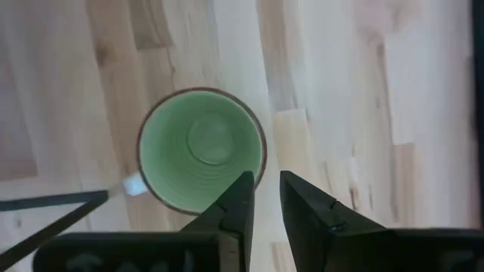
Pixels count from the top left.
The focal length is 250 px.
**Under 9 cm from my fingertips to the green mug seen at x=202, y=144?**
no

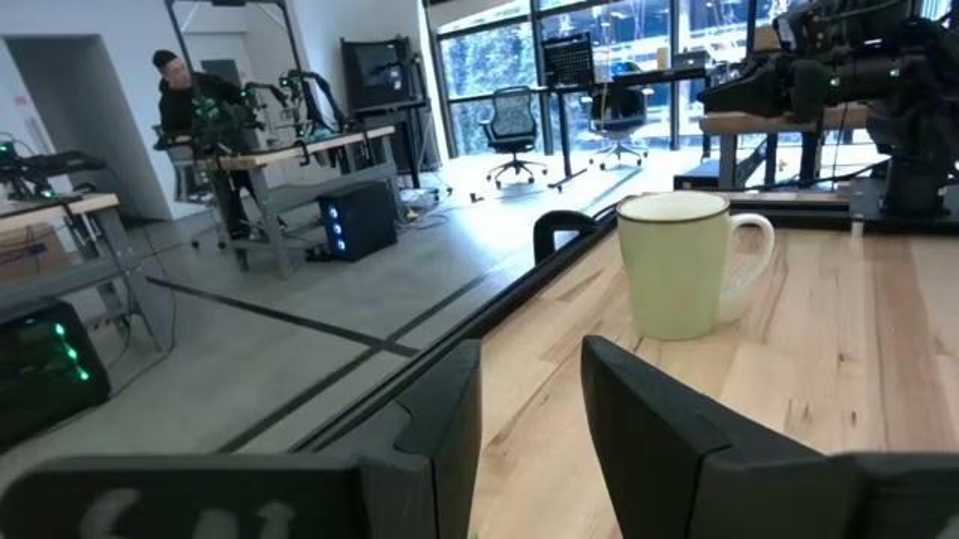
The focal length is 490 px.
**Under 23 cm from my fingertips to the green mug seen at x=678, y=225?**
no

